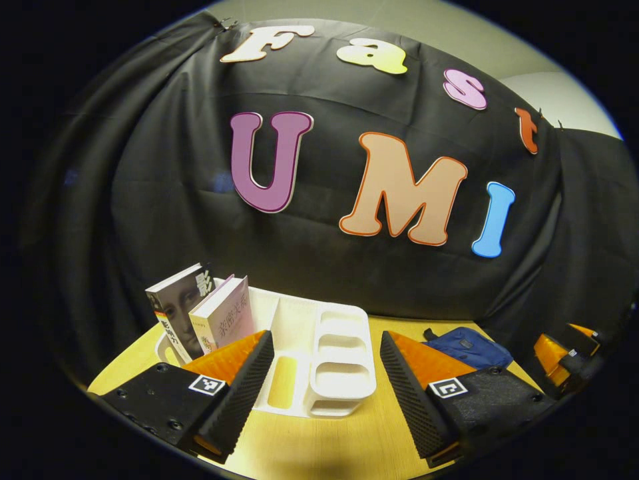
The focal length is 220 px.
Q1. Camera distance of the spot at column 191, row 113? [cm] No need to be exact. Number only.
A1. 41

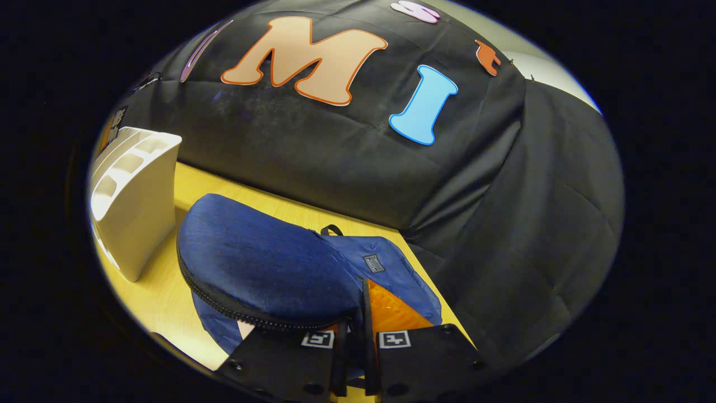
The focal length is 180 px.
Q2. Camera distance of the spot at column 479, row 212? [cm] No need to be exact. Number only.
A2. 69

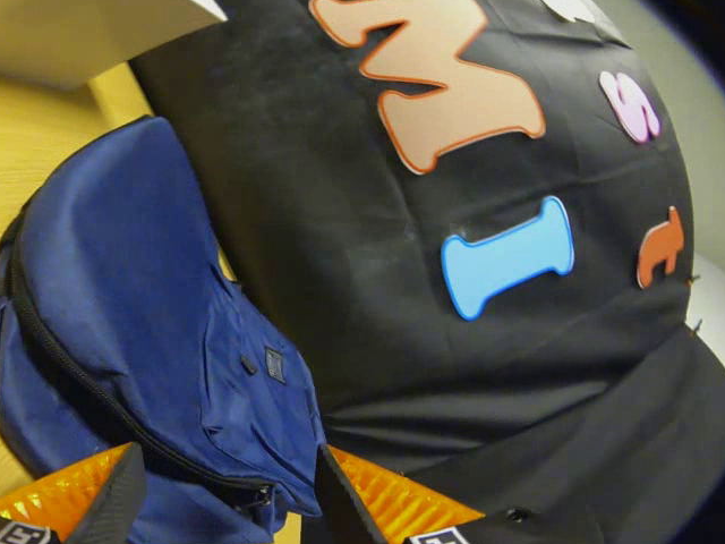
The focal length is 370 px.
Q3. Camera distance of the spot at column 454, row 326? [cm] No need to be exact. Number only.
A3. 65

